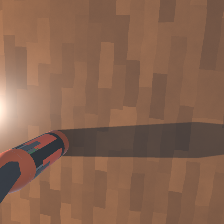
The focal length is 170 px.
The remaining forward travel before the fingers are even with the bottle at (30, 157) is 10.5 centimeters.
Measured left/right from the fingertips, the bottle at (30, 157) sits 11.3 centimeters to the left.
